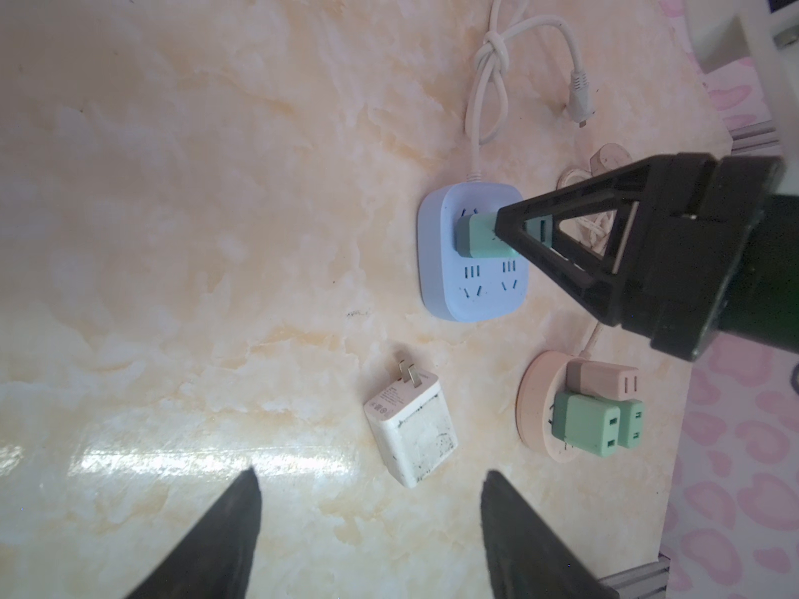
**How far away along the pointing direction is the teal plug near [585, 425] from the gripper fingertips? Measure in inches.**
6.0 inches

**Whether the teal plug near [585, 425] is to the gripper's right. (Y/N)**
Y

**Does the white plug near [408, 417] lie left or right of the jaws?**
right

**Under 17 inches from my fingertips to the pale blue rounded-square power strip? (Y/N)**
Y

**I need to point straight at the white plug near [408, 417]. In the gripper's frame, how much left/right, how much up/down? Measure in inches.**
1.0 inches to the right; 3.2 inches down

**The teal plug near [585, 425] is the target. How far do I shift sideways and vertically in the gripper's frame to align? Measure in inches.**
7.4 inches to the right; 5.4 inches down

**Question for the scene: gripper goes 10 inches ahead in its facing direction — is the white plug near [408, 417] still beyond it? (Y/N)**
N

